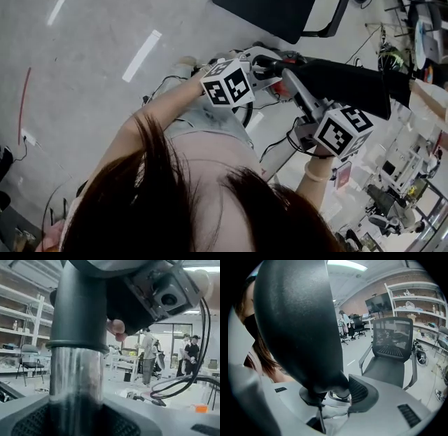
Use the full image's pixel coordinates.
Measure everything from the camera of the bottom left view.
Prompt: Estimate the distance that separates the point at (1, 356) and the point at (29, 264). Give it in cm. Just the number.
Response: 245.0

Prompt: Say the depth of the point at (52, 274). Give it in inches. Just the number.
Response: 104.5

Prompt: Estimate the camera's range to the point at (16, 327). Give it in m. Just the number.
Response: 2.111

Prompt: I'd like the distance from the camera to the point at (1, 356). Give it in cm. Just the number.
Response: 220.9

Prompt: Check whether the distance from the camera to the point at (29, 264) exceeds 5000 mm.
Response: No.

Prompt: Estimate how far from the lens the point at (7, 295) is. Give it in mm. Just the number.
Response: 2037

